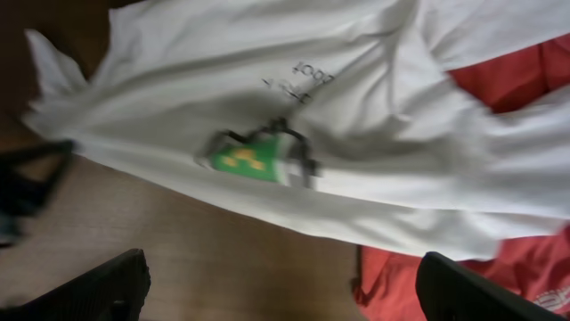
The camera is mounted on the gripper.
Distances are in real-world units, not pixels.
distance from point [406, 299] to point [413, 272] is roughly 0.034 m
In camera coordinates, point [105, 79] has a depth of 0.344 m.
Point [280, 38] and point [105, 79] are 0.219 m apart.
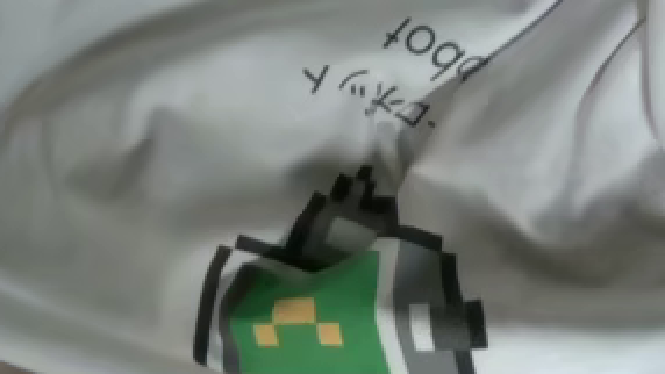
distance from point [412, 177] to point [54, 354] is roughly 0.184 m
In camera coordinates, point [315, 163] has a depth of 0.318 m.
Point [142, 238] and point [5, 5] are 0.115 m apart.
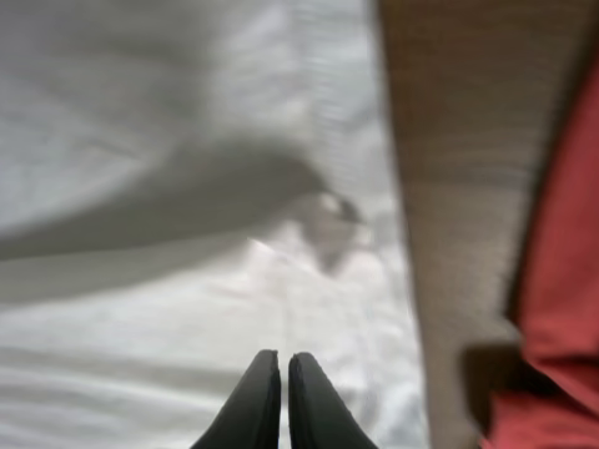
distance from point [263, 87] to point [217, 394] is roughly 0.145 m
In camera coordinates, point [243, 130] has a depth of 0.139 m.
Point [216, 30] and point [266, 393] are 0.108 m apart.
